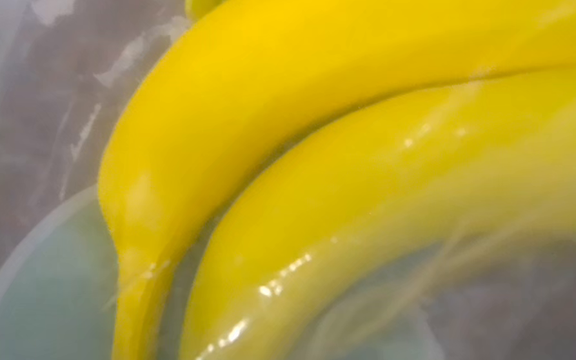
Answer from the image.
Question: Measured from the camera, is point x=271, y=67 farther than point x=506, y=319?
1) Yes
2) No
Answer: 2

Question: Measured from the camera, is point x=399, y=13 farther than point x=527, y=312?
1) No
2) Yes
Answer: 1

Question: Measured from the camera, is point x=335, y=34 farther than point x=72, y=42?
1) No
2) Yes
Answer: 1

